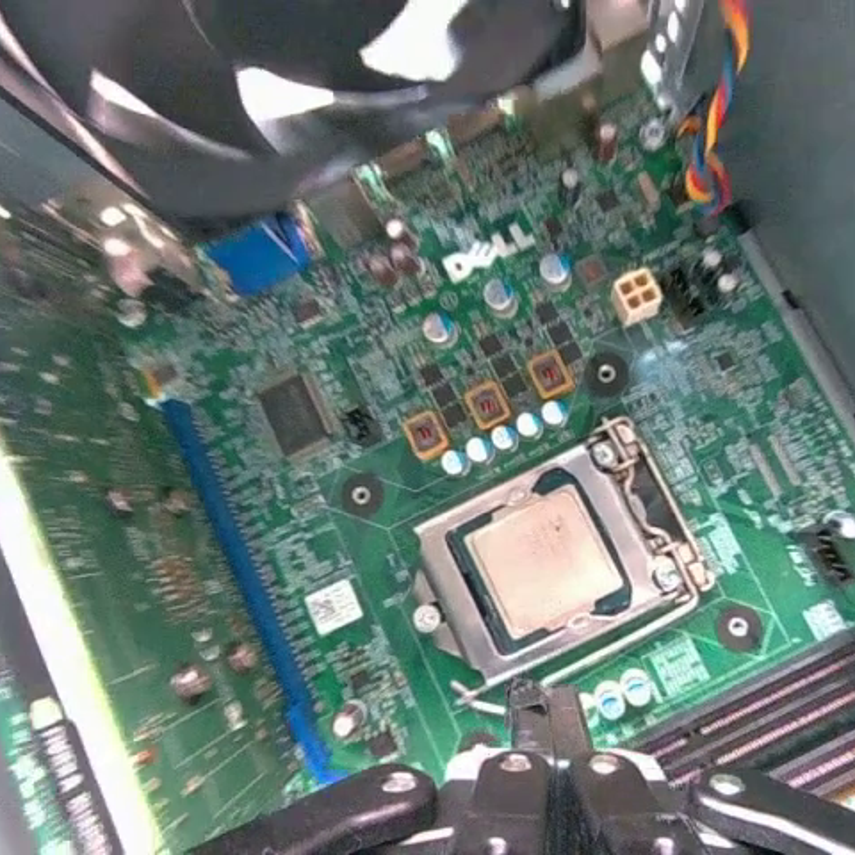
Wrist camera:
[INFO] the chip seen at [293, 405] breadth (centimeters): 1.6
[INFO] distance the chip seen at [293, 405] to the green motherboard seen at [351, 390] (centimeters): 1.7
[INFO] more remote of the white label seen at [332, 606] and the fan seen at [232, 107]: white label
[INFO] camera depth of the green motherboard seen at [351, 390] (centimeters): 20.0
